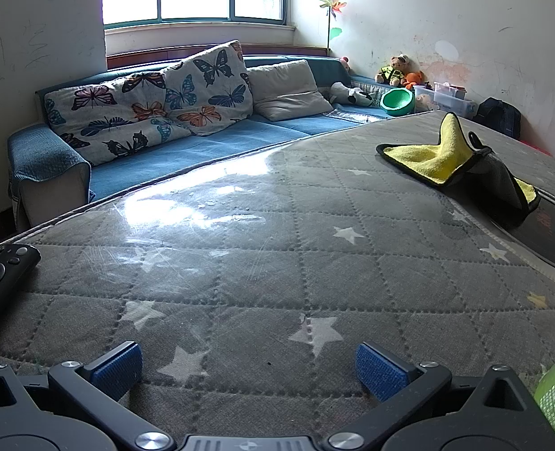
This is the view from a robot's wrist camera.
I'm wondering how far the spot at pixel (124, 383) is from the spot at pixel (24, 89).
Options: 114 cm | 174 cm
174 cm
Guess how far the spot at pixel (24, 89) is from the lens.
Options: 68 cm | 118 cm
118 cm
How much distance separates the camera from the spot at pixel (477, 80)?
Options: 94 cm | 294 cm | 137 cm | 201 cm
201 cm
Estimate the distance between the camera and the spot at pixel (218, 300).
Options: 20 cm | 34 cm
20 cm
